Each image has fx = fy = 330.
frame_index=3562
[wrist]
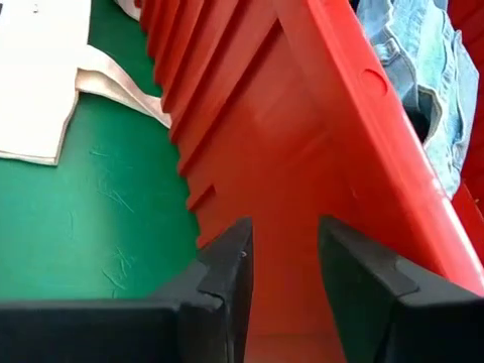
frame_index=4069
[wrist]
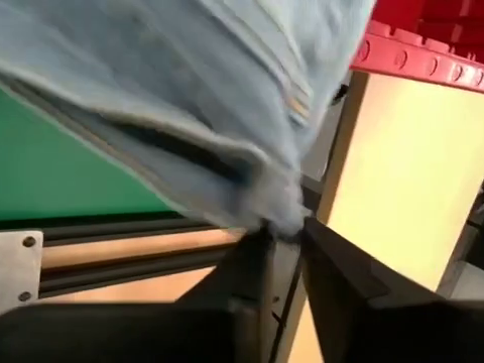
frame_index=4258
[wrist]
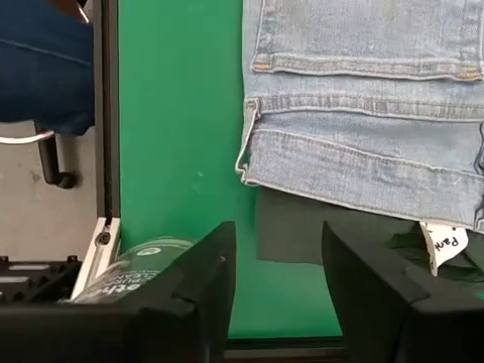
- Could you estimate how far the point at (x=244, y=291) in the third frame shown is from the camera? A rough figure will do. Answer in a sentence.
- Relative to the camera, the point at (x=244, y=291) in the third frame shown sits at a depth of 292 millimetres.
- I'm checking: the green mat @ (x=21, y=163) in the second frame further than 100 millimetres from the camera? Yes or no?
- Yes.
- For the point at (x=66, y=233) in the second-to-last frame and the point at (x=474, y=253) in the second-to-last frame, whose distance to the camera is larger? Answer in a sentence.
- Of the point at (x=66, y=233) in the second-to-last frame and the point at (x=474, y=253) in the second-to-last frame, the more distant from the viewpoint is the point at (x=474, y=253) in the second-to-last frame.
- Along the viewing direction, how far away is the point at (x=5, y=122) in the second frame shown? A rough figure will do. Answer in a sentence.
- The distance from the camera to the point at (x=5, y=122) in the second frame shown is 256 millimetres.
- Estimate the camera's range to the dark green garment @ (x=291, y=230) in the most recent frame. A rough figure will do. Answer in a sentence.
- Seen from the camera, the dark green garment @ (x=291, y=230) in the most recent frame lies at a depth of 259 millimetres.
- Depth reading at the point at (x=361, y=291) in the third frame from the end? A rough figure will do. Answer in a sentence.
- Seen from the camera, the point at (x=361, y=291) in the third frame from the end lies at a depth of 73 millimetres.
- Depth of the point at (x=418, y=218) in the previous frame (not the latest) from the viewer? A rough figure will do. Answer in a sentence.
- The point at (x=418, y=218) in the previous frame (not the latest) is at a depth of 764 millimetres.
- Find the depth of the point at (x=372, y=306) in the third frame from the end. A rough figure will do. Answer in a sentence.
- Seen from the camera, the point at (x=372, y=306) in the third frame from the end lies at a depth of 68 millimetres.
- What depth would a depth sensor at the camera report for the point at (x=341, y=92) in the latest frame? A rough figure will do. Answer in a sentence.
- The depth of the point at (x=341, y=92) in the latest frame is 242 millimetres.
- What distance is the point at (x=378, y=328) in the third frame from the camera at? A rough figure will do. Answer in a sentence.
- The camera sees the point at (x=378, y=328) in the third frame at a depth of 75 millimetres.
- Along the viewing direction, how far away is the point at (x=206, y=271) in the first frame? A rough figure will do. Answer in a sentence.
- The estimated depth of the point at (x=206, y=271) in the first frame from the camera is 68 millimetres.
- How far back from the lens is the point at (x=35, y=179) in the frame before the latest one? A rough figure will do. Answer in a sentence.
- From the lens, the point at (x=35, y=179) in the frame before the latest one is about 282 millimetres away.
